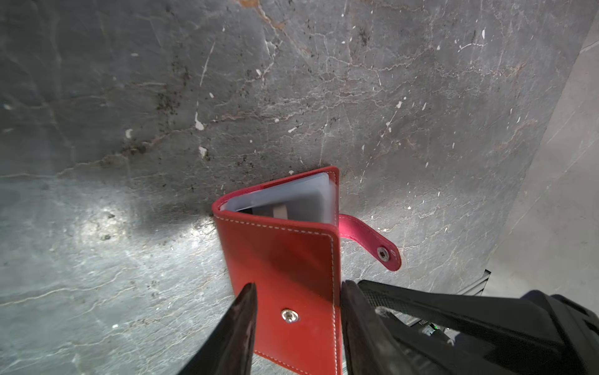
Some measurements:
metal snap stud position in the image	<289, 316>
